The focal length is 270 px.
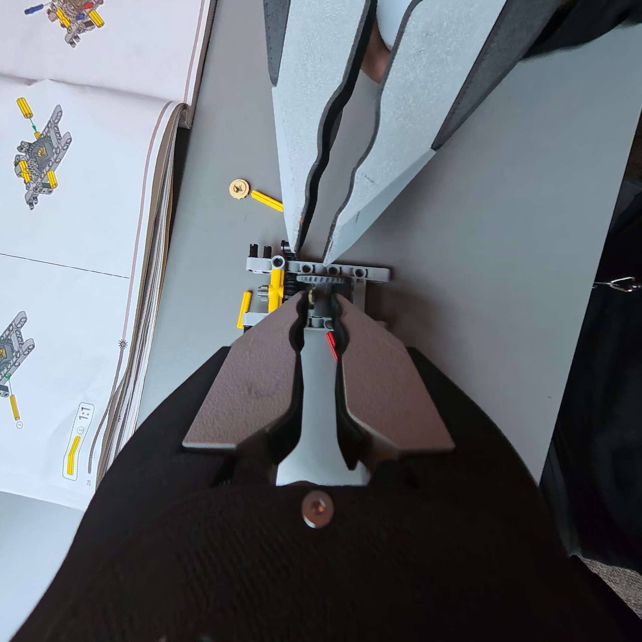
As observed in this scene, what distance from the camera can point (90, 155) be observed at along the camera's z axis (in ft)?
0.557

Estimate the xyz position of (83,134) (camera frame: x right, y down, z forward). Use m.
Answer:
(-0.150, -0.118, 0.170)

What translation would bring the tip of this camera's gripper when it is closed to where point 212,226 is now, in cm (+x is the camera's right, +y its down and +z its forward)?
(-7.1, -4.7, 2.5)

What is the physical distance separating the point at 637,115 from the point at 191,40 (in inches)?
11.37

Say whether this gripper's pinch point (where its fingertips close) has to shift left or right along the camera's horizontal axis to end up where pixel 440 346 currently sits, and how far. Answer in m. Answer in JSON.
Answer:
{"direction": "right", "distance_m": 0.075}

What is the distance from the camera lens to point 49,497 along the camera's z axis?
0.562 ft

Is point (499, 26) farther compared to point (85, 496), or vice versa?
point (85, 496)

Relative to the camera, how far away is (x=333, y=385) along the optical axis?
0.169 meters

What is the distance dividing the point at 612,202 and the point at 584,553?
0.336 metres

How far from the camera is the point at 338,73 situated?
93 mm

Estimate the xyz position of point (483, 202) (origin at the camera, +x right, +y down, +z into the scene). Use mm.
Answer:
(103, -75, 170)

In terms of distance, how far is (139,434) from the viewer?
6.7cm

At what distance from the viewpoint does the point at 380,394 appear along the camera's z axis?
0.077m

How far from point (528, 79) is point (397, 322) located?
0.176 meters

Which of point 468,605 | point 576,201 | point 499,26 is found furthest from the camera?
point 576,201

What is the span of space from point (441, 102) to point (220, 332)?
15.7cm

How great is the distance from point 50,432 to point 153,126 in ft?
0.660

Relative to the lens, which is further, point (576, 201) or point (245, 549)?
point (576, 201)

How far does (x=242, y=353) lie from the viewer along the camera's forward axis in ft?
0.302

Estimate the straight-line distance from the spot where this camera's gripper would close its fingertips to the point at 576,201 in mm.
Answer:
170

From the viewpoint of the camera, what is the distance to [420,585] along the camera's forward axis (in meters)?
0.041

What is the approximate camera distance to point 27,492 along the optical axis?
0.172 meters

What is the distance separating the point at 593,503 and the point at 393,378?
30.8 cm

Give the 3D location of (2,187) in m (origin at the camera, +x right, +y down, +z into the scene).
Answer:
(-0.209, -0.088, 0.177)

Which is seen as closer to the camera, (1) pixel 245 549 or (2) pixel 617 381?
(1) pixel 245 549

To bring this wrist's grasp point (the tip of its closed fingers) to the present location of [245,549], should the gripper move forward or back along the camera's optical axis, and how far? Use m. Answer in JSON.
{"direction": "back", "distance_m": 0.107}

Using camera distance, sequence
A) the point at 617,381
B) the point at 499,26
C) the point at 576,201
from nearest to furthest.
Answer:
1. the point at 499,26
2. the point at 576,201
3. the point at 617,381
